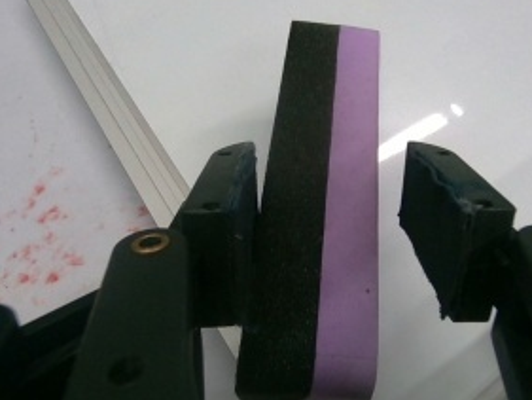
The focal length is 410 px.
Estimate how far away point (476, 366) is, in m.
0.130
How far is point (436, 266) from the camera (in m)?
0.094
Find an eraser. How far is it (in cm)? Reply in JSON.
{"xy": [324, 211], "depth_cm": 10.7}
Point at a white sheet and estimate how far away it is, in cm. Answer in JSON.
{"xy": [23, 232], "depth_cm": 15.9}
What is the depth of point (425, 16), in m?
0.212
